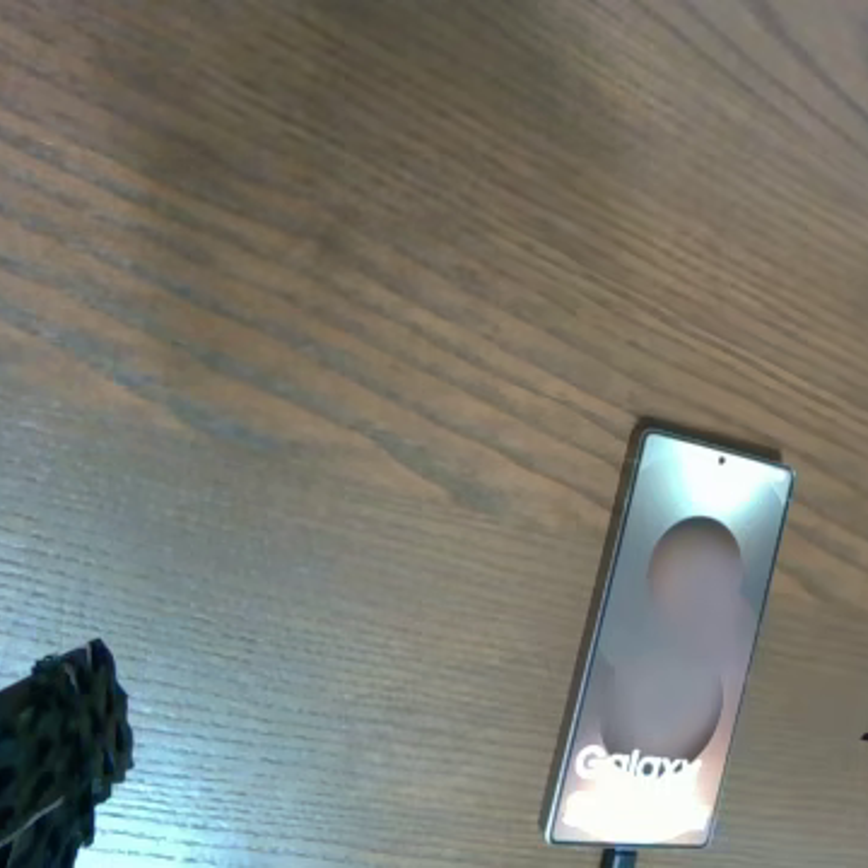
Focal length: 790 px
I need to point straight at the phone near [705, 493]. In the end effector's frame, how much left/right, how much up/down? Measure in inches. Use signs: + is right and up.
[3.1, -3.3]
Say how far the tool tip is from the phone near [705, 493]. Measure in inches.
9.0
